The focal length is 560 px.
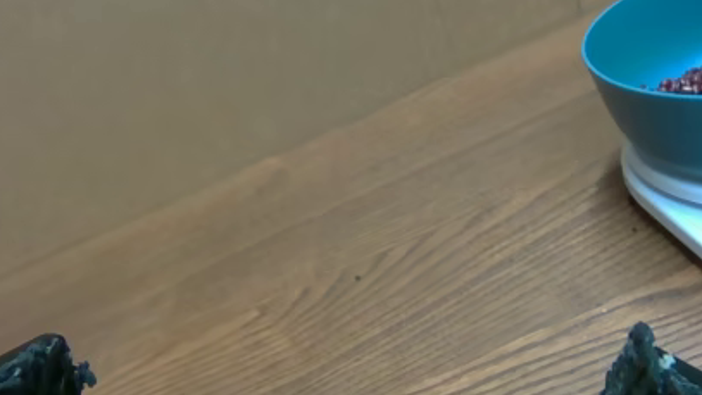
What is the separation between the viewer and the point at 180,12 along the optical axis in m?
0.550

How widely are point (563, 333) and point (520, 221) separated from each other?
0.097m

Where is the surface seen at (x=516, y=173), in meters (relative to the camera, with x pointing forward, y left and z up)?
(0.417, -0.123, 0.018)

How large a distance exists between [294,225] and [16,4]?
0.346m

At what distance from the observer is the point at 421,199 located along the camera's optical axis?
1.440 ft

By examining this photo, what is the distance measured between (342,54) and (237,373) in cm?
35.6

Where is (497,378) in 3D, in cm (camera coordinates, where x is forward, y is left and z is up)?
(28.5, -7.4, -9.1)

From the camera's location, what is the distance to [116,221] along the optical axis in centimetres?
64.5

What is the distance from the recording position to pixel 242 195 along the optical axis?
56.8cm

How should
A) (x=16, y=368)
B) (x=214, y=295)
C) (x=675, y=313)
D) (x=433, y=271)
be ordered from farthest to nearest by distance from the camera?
(x=214, y=295), (x=433, y=271), (x=675, y=313), (x=16, y=368)

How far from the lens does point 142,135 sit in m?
0.603

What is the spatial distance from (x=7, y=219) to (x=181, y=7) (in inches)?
12.39

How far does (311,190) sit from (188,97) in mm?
182

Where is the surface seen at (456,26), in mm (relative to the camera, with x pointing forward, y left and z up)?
(594, -113, 184)

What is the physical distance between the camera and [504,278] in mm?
337

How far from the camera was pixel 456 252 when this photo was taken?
0.372 meters

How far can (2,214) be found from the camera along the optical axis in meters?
0.623

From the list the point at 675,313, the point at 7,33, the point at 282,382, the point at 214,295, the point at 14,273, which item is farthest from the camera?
the point at 14,273

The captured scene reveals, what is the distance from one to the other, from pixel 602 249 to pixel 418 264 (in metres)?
0.115

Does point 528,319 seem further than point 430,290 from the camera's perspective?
No

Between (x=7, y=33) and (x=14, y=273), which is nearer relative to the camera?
(x=7, y=33)

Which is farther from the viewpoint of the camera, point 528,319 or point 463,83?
point 463,83

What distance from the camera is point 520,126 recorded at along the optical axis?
0.466m
